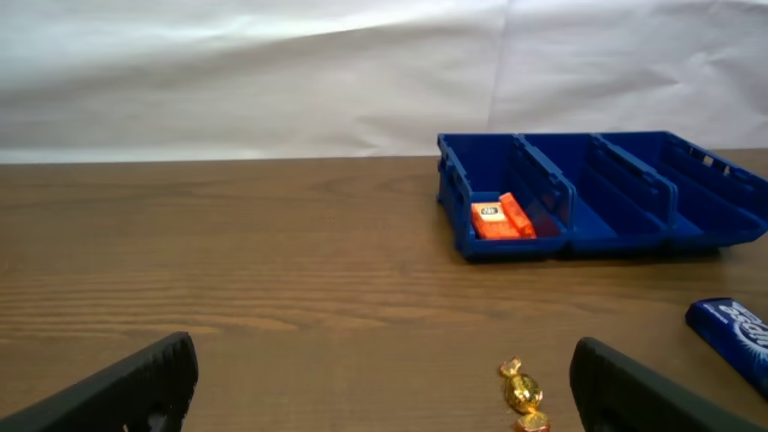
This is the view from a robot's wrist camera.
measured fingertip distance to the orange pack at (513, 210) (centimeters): 34
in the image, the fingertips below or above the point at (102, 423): above
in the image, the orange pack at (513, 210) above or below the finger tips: above
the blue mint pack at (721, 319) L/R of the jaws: right
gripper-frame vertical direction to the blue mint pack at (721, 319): down
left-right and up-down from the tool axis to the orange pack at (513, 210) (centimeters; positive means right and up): +12, -10
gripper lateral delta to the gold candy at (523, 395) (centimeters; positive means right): +9
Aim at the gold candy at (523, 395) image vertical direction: down
